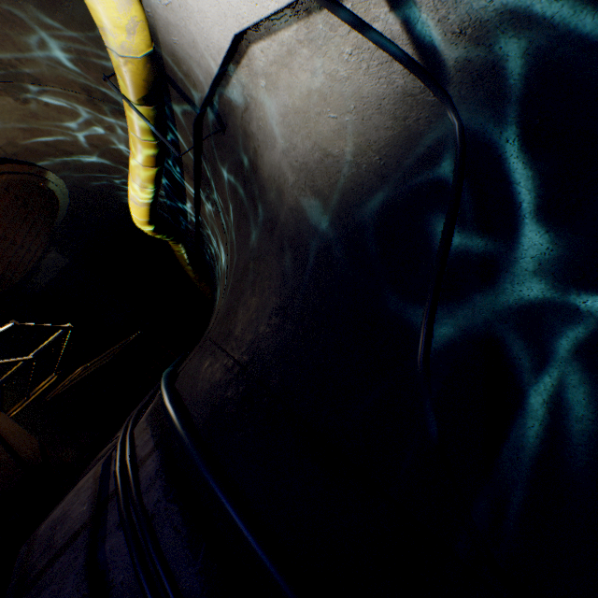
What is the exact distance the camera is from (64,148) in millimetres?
5188

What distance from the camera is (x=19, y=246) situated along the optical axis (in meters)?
6.05

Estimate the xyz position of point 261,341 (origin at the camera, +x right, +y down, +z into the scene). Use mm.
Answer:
(-292, 328, 2309)

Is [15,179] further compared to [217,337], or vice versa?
[15,179]

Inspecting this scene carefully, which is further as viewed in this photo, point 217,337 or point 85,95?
point 85,95

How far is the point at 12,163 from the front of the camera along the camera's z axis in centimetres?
493

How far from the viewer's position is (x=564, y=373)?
50.3 inches

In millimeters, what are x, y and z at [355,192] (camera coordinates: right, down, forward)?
(352, -667, 1863)

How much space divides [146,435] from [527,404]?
2768mm

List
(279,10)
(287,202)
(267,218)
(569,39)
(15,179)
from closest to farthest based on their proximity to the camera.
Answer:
(569,39) < (279,10) < (287,202) < (267,218) < (15,179)

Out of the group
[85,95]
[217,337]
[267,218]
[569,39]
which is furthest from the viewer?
[85,95]

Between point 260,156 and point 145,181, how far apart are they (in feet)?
8.07

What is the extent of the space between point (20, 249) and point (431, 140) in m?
8.12

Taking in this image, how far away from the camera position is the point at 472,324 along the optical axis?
149 cm

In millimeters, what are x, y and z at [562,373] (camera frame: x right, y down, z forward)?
(1132, 319, 1282)

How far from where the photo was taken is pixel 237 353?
2.50m

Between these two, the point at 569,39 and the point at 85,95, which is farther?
the point at 85,95

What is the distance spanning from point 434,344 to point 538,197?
31.5 inches

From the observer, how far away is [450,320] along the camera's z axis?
1546 mm

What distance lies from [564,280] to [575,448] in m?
0.70

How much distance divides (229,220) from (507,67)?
3224 millimetres

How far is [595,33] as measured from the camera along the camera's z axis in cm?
102

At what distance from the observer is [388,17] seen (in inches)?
55.5
